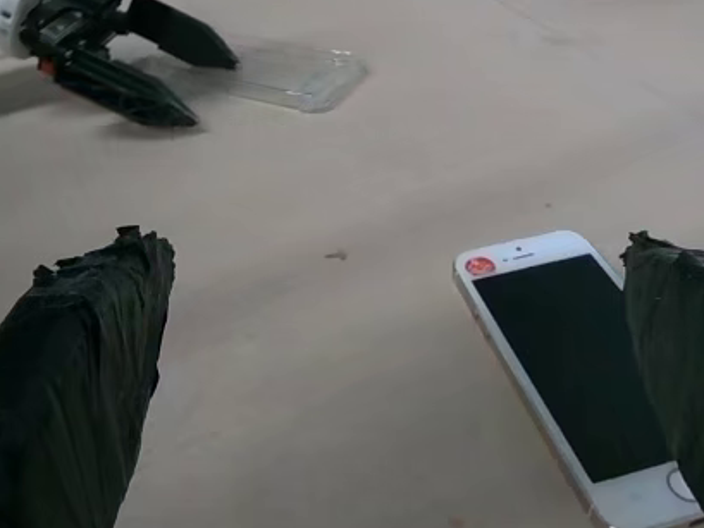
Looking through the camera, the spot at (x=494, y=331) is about 0.239 m away.
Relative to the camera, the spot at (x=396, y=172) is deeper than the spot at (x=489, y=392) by 0.092 m.
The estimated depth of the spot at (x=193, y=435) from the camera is 0.217 m.
